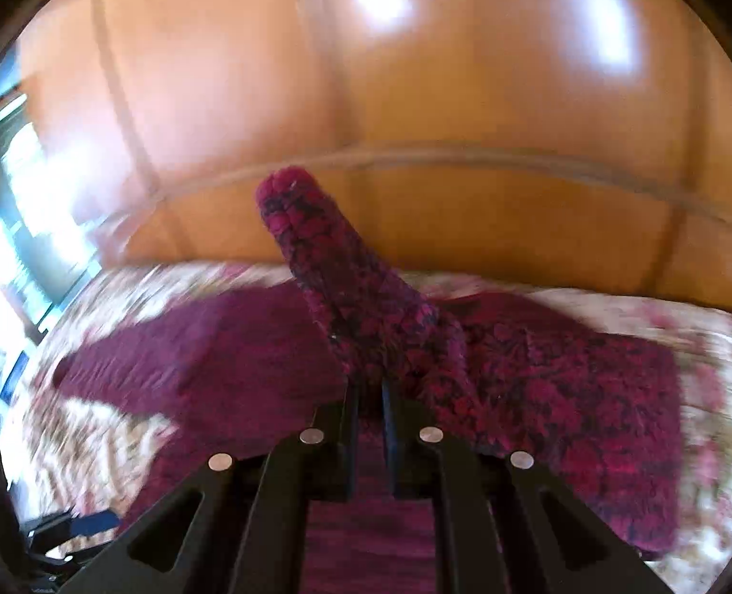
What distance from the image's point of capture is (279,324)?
28.7 cm

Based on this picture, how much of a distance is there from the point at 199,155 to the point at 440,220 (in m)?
0.351

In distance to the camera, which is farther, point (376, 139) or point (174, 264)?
point (174, 264)

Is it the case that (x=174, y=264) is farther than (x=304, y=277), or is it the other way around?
(x=174, y=264)

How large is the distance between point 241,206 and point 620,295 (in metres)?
0.558

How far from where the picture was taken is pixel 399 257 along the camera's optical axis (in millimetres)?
386

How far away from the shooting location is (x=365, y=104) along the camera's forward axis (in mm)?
255

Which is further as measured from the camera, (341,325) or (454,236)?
(454,236)

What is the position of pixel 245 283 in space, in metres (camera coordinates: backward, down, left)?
(-0.415, -0.021, 0.177)

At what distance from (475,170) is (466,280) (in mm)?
133

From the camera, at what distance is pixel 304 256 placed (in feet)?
0.397

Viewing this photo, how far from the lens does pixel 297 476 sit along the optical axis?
60 millimetres

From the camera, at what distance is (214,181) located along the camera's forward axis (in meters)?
0.380

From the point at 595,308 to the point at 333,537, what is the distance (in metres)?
0.329

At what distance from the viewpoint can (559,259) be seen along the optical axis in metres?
0.304

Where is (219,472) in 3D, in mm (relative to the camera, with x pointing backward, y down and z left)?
(-59, 44, 37)

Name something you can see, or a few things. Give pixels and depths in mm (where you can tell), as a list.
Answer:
- sweater [558,369]: 179 mm
- bedspread [103,441]

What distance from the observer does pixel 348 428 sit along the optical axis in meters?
0.083
